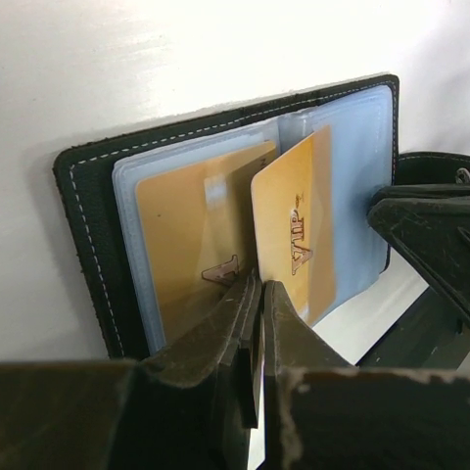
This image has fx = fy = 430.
left or right the gold card @ column 293, row 185 ... right
